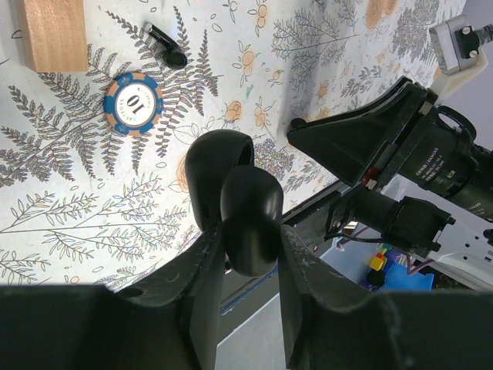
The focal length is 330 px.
The estimated width of the blue poker chip is 3.8 centimetres.
In this image, the depth of the blue poker chip is roughly 20.5 centimetres.
